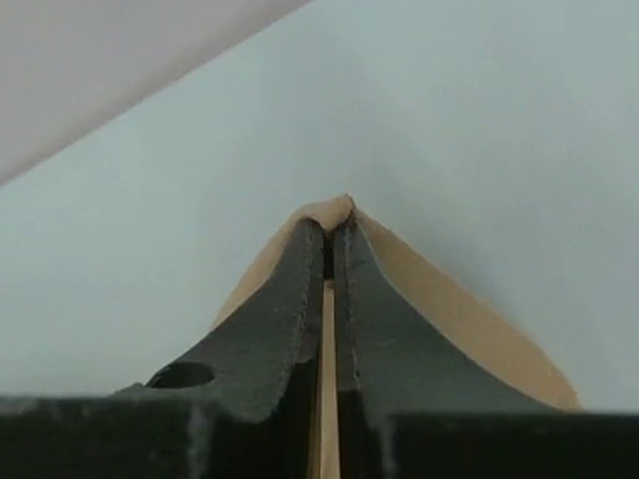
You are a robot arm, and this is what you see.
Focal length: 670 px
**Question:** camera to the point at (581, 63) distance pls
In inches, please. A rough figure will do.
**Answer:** Somewhere near 18 in.

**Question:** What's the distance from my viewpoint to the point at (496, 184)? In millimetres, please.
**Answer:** Maybe 445 mm.

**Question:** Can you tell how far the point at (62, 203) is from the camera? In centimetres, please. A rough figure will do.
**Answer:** About 51 cm from the camera.

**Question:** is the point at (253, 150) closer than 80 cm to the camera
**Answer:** Yep.

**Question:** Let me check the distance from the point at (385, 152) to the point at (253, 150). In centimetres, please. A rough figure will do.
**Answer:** It's about 10 cm.

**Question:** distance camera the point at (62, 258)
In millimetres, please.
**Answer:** The depth is 514 mm.

